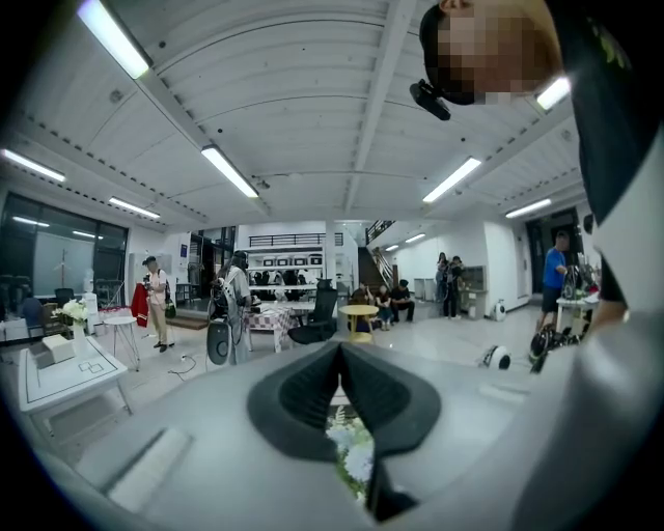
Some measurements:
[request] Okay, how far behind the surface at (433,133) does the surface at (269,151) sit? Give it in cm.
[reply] 34
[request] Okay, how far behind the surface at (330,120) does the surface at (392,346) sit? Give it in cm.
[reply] 92
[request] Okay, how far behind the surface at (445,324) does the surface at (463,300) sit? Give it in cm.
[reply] 49
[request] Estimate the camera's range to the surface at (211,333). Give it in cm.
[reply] 132
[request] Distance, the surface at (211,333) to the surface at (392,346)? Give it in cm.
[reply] 251
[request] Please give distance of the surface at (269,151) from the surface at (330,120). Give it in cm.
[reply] 92
